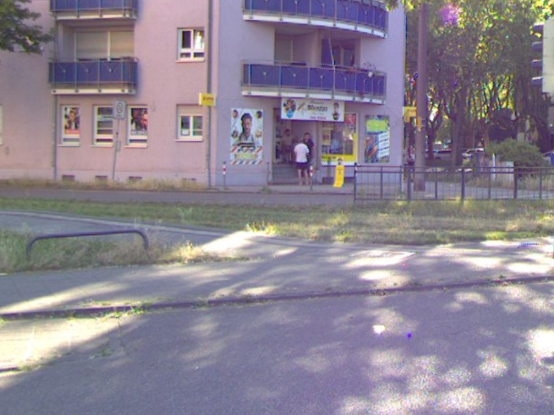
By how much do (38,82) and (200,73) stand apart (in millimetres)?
7071

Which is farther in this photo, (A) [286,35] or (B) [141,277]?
(A) [286,35]

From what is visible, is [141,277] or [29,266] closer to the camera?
[141,277]

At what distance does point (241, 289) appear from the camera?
9059 millimetres

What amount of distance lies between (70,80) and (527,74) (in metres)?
24.3

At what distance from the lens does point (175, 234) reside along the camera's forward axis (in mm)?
13069

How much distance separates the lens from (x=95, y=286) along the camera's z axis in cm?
963

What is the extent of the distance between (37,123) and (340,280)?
27437 millimetres

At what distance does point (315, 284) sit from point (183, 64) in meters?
23.6

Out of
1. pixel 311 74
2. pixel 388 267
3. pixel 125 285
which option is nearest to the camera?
pixel 125 285

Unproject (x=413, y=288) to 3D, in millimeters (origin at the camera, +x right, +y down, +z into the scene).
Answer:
(1516, 874, 9254)

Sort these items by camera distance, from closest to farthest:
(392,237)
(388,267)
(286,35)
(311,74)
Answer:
1. (388,267)
2. (392,237)
3. (311,74)
4. (286,35)

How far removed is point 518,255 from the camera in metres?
11.3

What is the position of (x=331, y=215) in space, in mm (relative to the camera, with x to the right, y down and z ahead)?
(1186, 179, 17758)

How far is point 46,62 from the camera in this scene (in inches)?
1330

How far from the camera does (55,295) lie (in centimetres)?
904

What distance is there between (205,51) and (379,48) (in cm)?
804

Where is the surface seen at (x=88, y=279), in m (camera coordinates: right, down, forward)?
(-2.09, 0.77, 10.14)

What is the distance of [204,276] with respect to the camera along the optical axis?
10238mm

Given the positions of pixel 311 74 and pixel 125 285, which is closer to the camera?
pixel 125 285

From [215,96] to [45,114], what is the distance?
293 inches

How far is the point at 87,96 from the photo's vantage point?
111 ft

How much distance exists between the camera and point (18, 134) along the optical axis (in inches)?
1388
